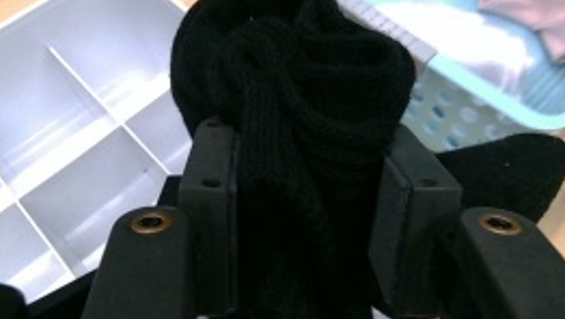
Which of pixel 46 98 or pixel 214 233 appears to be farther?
pixel 46 98

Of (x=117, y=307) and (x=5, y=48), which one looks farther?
(x=5, y=48)

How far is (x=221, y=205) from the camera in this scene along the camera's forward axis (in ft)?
0.245

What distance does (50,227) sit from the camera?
0.791ft

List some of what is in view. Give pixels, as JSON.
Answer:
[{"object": "black sock", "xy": [296, 111]}]

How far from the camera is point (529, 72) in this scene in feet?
1.054

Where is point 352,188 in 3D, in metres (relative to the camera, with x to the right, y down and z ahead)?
(0.013, 0.006, 0.090)

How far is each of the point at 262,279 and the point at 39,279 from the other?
21.4 cm

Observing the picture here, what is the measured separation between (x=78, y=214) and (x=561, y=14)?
1.089ft

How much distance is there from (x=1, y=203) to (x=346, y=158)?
0.868 ft

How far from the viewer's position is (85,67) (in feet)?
0.957

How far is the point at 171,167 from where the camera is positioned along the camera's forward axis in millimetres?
282

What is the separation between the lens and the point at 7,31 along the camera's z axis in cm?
24.3

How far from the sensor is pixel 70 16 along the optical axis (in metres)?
0.263

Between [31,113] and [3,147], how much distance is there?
0.027 metres

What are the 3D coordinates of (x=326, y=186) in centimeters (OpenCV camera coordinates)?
(0.8, 0.5, 8.9)

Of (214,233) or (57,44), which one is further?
(57,44)

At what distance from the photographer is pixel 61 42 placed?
0.884 ft
